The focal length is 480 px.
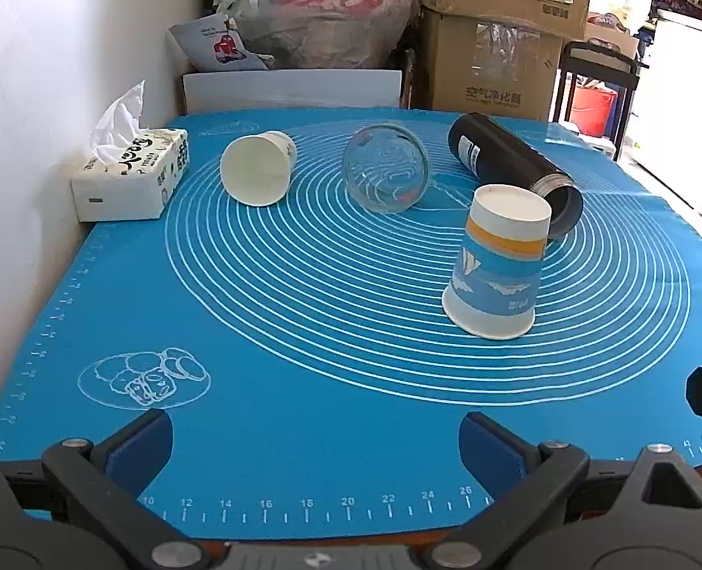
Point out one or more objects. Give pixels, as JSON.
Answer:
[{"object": "glass jar", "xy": [385, 168]}]

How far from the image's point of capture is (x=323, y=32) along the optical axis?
0.73 meters

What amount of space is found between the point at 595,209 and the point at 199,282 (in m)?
0.43

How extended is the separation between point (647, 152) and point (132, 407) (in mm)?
2596

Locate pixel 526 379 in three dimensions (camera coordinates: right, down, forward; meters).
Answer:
(0.110, 0.058, 0.280)

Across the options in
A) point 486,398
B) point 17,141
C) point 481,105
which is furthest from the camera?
point 481,105

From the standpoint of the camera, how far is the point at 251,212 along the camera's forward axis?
439 mm

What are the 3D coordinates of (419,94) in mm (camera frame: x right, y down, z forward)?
(139, -379, 891)

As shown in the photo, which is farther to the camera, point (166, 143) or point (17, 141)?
point (166, 143)

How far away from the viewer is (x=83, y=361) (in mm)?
271

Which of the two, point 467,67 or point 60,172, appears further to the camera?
point 467,67

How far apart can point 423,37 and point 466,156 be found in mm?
469

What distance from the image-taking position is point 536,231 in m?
0.27

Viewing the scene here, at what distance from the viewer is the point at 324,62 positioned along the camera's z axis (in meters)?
0.74

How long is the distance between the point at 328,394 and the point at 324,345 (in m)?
0.04

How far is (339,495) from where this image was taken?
0.21m

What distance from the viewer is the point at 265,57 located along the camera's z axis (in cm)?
69.3

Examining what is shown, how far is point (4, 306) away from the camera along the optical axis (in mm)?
285
